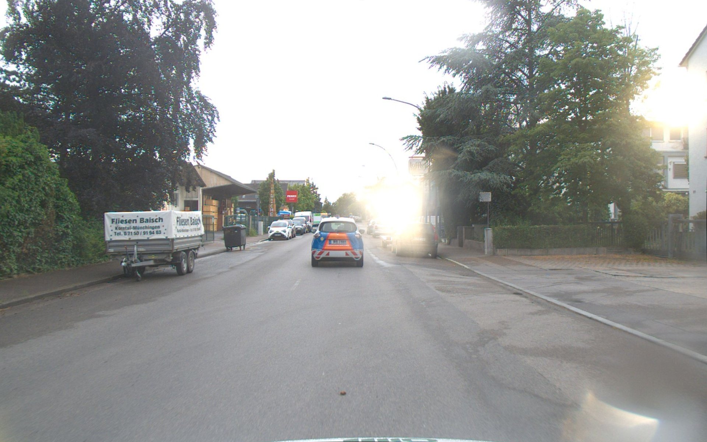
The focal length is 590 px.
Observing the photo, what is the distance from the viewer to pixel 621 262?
2089 centimetres

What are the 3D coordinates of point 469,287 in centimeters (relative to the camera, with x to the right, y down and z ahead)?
(270, 162, 1456)

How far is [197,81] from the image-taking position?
25.2 metres

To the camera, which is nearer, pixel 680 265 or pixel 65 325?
pixel 65 325

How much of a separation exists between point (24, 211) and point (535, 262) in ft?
52.5

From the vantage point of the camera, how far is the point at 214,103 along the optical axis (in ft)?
86.0

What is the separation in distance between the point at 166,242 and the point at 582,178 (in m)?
16.6

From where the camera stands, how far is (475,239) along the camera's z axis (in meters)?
30.1

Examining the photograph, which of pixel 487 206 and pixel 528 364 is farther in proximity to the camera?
pixel 487 206

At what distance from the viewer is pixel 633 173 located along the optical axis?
24984mm

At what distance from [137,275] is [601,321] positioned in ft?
37.4

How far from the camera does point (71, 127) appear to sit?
2214 cm

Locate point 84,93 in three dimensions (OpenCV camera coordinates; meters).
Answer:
(-11.92, -5.15, 25.79)

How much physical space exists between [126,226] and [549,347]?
40.3 feet

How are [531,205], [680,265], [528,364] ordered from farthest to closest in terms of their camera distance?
[531,205], [680,265], [528,364]

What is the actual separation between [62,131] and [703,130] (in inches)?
1189

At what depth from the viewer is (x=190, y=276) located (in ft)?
56.6

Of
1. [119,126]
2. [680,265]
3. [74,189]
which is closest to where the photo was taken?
[680,265]

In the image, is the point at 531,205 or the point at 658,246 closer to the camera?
the point at 658,246

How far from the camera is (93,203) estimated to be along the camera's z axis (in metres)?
21.3

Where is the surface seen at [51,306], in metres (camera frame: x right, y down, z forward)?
(-6.03, 1.67, 11.66)

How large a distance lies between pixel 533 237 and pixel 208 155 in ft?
45.7

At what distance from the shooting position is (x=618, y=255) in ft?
76.9
